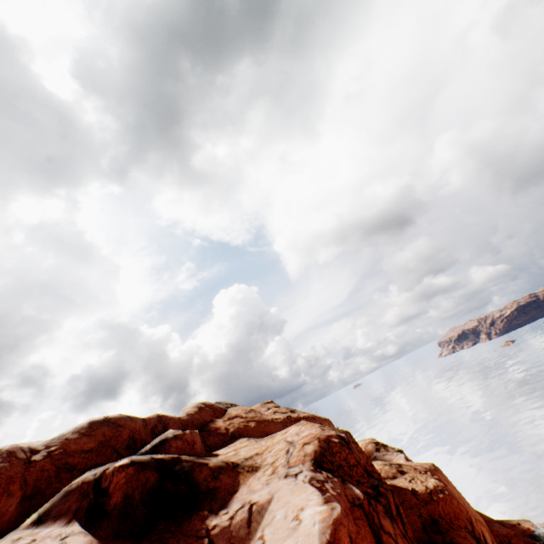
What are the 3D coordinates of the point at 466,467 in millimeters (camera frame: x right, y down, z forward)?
(39854, 40028, 55812)

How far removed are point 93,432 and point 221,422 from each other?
43.0 ft

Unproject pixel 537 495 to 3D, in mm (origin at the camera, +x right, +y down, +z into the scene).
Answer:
(38788, 32582, 39719)

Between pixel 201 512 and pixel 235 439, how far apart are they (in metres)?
13.2

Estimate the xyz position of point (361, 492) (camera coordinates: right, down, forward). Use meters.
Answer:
(5.28, 12.98, 16.00)

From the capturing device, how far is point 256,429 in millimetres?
30781

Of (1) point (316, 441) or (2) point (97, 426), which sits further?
(2) point (97, 426)

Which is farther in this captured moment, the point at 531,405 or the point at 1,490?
the point at 531,405

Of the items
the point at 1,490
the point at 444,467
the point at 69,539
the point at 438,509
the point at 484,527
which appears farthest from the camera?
the point at 444,467

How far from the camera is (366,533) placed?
1400 cm

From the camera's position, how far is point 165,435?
852 inches

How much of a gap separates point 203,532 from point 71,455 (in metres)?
11.9

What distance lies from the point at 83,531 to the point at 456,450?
3131 inches

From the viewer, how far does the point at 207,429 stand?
1133 inches

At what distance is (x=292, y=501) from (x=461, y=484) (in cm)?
5750

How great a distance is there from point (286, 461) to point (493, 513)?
44.8 meters

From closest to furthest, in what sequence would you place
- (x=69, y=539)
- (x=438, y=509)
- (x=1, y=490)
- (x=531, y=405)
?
(x=69, y=539), (x=1, y=490), (x=438, y=509), (x=531, y=405)

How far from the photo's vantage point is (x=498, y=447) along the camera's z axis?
56.5 metres

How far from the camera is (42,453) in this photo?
63.0 feet

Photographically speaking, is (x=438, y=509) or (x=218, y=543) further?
(x=438, y=509)

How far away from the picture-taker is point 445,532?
19516 millimetres

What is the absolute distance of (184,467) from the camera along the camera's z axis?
59.5ft

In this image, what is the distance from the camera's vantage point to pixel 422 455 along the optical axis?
71.0 m
